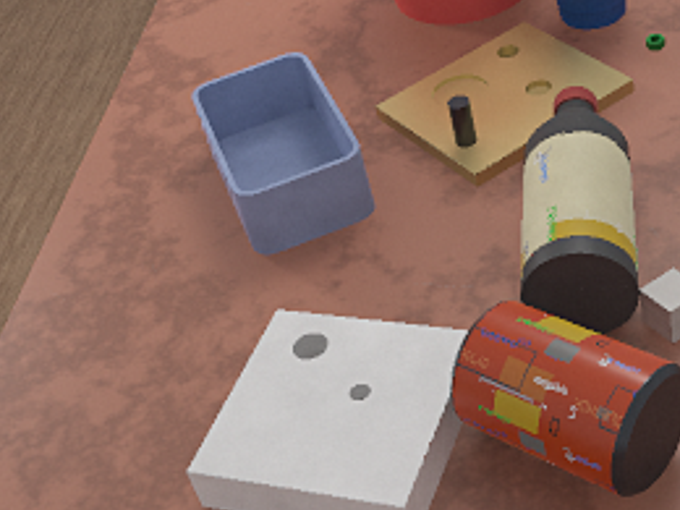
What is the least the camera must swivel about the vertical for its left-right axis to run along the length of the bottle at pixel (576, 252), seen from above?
around 83°
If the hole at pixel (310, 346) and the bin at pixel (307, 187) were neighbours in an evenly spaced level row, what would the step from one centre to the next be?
around 0.21m
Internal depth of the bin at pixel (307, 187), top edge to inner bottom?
around 0.05m
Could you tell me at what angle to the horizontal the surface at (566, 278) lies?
around 90°
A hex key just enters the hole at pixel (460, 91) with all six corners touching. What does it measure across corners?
around 0.04m
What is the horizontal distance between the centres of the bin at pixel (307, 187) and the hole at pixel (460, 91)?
around 0.14m
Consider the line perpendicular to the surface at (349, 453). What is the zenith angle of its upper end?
around 0°
